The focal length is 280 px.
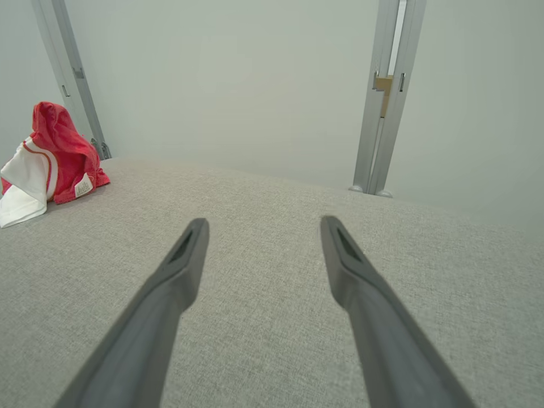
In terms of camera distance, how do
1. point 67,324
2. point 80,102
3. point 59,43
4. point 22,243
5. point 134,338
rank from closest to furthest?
point 134,338 < point 67,324 < point 22,243 < point 59,43 < point 80,102

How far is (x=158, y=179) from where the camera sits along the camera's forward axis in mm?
453

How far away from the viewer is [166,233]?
12.34 inches

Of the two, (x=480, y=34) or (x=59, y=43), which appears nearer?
(x=480, y=34)

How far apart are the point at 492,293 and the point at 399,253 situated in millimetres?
79

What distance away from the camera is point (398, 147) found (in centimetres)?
64.0

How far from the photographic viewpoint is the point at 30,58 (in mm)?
764

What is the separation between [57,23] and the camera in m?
0.84

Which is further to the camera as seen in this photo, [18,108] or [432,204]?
[18,108]

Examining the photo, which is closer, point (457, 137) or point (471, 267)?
point (471, 267)

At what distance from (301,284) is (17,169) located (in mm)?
366

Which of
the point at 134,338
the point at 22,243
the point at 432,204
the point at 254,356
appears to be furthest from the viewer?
the point at 432,204

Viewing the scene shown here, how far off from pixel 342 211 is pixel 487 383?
8.47 inches

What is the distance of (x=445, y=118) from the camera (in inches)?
22.70

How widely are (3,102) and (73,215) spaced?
0.69 meters

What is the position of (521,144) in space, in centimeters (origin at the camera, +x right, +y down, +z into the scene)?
(47.1, -11.3, 54.4)

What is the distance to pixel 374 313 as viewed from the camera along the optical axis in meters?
0.07

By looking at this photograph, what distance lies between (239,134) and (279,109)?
0.14 m

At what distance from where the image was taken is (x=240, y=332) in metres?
0.21

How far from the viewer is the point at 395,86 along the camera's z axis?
0.59 m

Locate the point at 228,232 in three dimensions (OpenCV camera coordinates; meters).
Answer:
(-0.050, 0.032, 0.315)

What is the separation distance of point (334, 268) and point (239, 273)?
7.25 inches

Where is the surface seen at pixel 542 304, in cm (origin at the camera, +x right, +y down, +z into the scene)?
(22.5, 8.3, 23.8)
